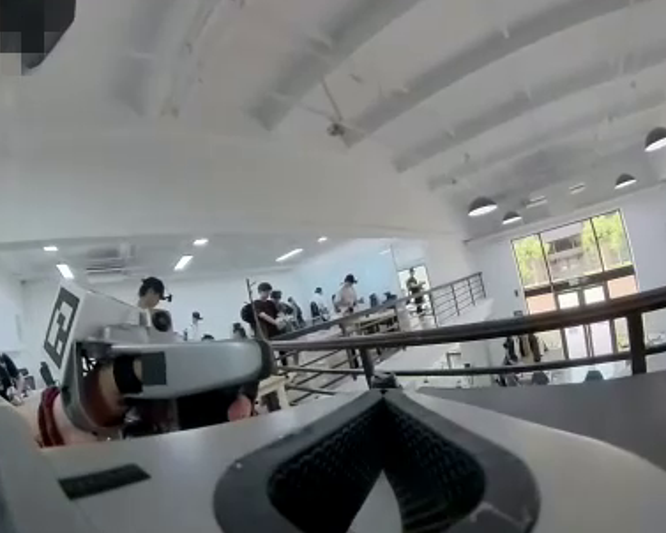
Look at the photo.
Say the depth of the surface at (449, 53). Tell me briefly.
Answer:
Seen from the camera, the surface at (449, 53) lies at a depth of 2.39 m.
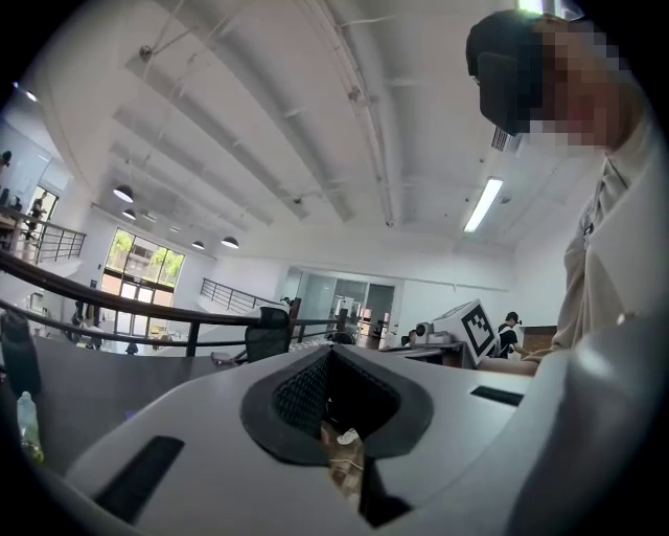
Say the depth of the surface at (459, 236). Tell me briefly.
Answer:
Seen from the camera, the surface at (459, 236) lies at a depth of 2.76 m.
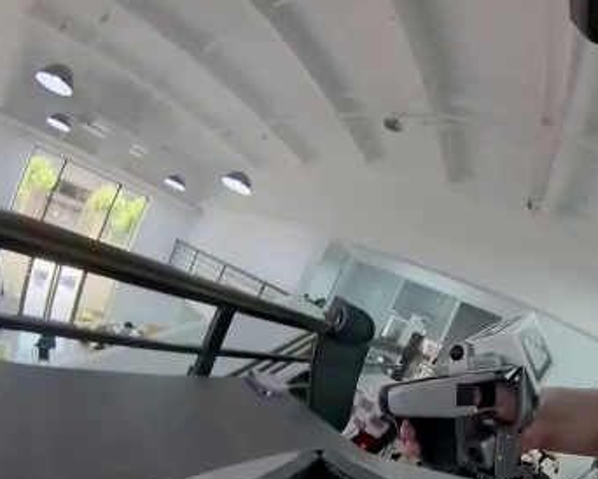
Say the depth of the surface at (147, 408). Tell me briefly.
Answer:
Seen from the camera, the surface at (147, 408) lies at a depth of 0.44 m.
